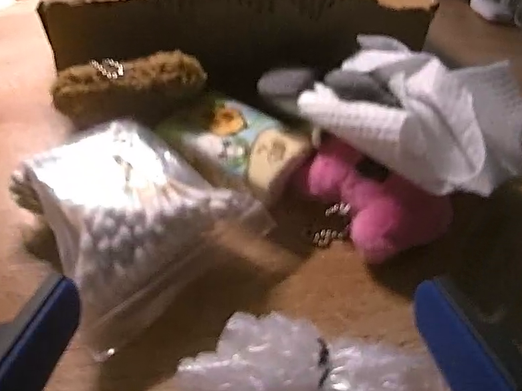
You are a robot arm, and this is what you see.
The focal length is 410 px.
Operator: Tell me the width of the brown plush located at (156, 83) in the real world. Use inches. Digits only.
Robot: 1.1
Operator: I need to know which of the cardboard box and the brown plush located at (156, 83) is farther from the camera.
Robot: cardboard box
